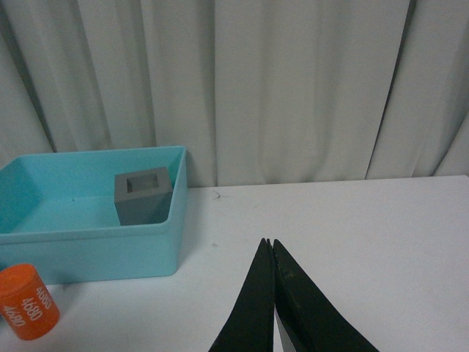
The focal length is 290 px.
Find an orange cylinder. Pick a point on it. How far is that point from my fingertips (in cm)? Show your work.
Where the fingertips would meet: pixel (258, 245), depth ≈ 10.0 cm
Orange cylinder: pixel (28, 308), depth ≈ 31.8 cm
Ahead = object depth - fingertip depth = 31.8 - 10.0 = 21.8 cm
Right of the fingertips ≈ -23.5 cm
Down from the fingertips ≈ 11.9 cm
Total distance = √(ahead² + right² + down²) = √(21.8² + (-23.5)² + 11.9²) = 34.2 cm
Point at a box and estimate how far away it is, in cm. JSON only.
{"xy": [54, 203], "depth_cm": 57.6}
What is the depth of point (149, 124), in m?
0.543
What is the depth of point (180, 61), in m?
0.475
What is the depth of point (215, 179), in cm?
61.7
